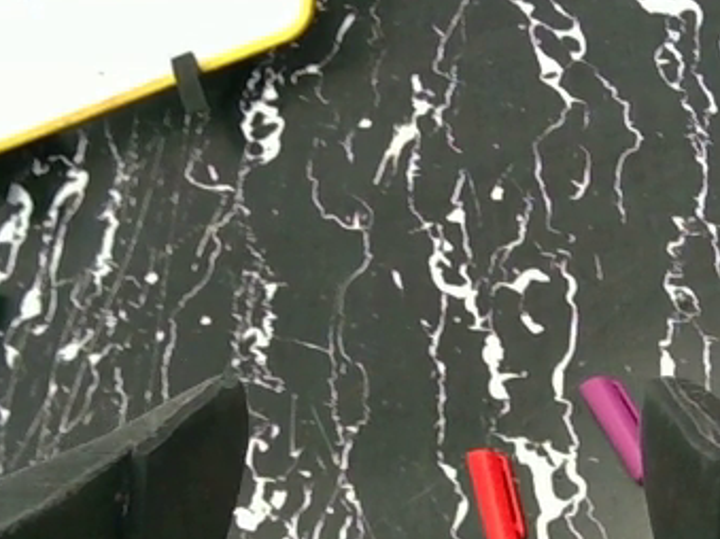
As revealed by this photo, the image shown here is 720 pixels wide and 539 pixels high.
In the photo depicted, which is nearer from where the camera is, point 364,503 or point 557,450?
point 557,450

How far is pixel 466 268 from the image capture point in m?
0.364

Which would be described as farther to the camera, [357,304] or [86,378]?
[86,378]

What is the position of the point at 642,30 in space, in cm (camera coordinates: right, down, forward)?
(13.1, -11.2, 37.7)

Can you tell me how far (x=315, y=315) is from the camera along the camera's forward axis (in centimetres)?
39.2

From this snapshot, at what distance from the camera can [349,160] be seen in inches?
16.73

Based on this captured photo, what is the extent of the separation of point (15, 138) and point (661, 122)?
359mm

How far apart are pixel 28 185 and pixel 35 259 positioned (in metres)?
0.059

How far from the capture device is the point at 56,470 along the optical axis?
4.03 inches

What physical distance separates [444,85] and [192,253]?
0.507ft

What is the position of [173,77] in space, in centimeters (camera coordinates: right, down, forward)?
(-9.8, -10.2, 46.9)

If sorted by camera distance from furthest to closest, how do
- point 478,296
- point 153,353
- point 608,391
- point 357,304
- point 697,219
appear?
1. point 153,353
2. point 357,304
3. point 478,296
4. point 697,219
5. point 608,391

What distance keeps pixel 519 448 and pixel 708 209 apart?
0.123m

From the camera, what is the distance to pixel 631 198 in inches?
13.43

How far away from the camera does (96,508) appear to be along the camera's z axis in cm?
9.3

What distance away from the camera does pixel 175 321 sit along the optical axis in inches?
16.91

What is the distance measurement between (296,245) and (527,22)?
6.25 inches

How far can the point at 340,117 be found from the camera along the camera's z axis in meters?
0.440

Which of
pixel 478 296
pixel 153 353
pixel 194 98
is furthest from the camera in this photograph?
pixel 194 98

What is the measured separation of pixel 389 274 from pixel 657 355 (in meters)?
0.128

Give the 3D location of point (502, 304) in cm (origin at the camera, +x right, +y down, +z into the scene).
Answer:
(6.0, 1.5, 34.8)

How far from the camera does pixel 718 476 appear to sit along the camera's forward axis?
0.320 feet

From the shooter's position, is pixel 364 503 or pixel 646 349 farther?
pixel 364 503
